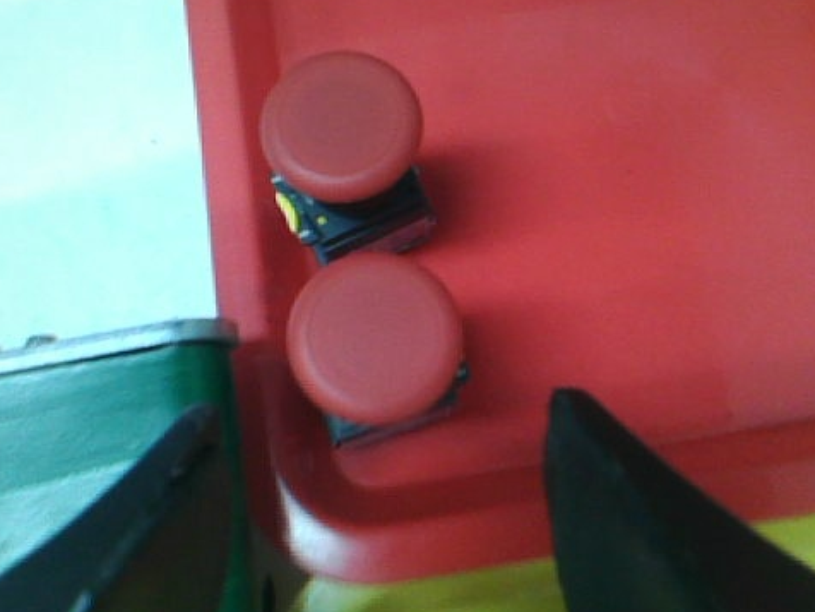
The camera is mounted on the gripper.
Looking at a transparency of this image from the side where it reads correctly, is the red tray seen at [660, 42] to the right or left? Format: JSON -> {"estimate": "right"}
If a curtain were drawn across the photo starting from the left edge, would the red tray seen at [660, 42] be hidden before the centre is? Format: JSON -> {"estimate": "no"}
